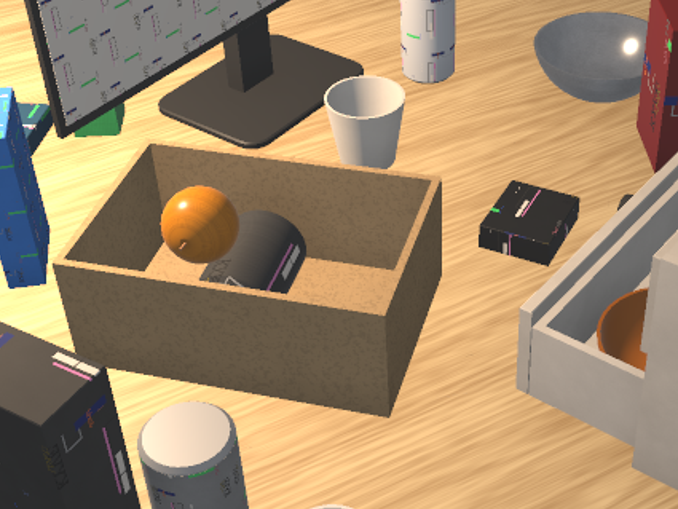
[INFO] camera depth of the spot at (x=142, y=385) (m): 1.11
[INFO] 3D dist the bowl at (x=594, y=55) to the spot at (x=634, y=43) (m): 0.05
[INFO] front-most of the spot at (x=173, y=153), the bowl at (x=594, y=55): spot at (x=173, y=153)
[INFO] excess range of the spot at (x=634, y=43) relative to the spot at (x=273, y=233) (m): 0.33
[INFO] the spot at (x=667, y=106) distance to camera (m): 1.27
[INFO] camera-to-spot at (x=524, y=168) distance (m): 1.34
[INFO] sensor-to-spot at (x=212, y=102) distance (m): 1.47
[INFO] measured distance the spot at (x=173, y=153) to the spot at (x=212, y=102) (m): 0.28
